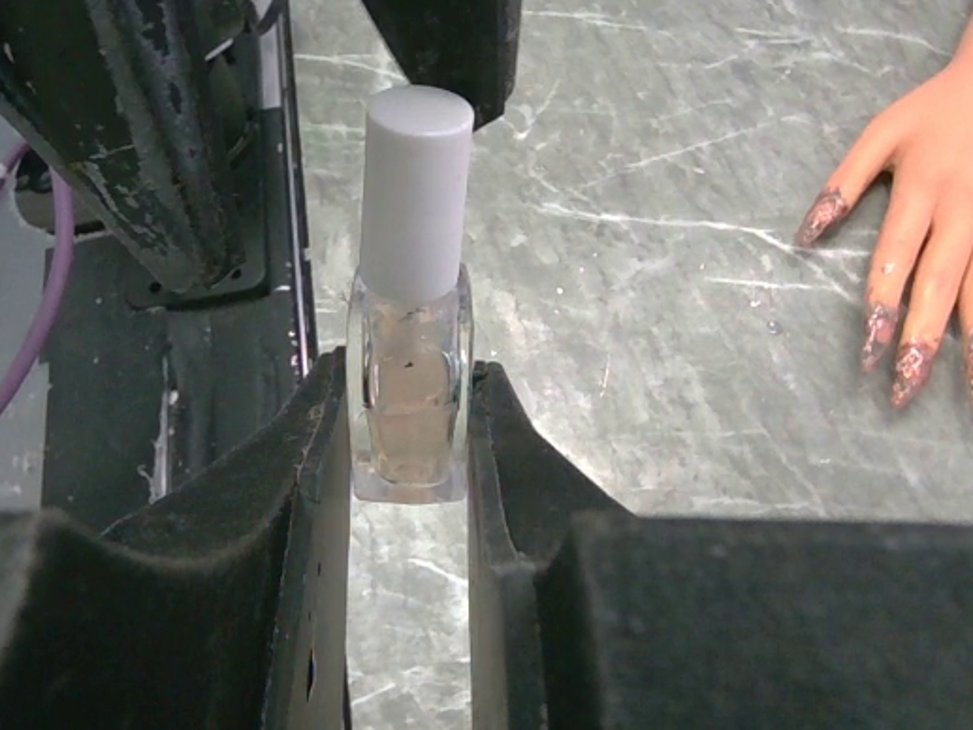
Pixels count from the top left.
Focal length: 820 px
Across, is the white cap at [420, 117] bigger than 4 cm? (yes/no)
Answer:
No.
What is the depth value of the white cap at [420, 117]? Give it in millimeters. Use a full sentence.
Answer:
The estimated depth of the white cap at [420, 117] from the camera is 114 mm.
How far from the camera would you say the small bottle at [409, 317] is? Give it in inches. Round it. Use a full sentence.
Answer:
The small bottle at [409, 317] lies at roughly 5 in from the camera.
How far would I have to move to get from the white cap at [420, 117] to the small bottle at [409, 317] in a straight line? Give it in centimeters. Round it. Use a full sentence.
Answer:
The straight-line distance between the white cap at [420, 117] and the small bottle at [409, 317] is 3 cm.
